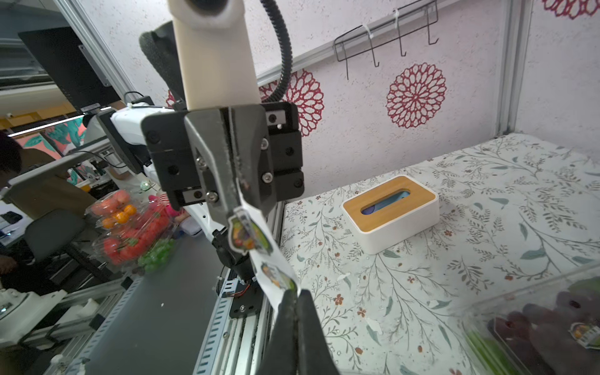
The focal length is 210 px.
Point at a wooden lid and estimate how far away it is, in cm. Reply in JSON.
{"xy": [389, 211], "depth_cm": 44.2}
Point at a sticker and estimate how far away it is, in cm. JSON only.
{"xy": [280, 280], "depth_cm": 9.3}
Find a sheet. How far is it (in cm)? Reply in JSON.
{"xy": [257, 247], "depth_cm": 8.7}
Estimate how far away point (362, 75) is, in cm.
60.1
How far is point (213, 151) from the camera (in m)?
0.101
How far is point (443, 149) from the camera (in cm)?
70.3
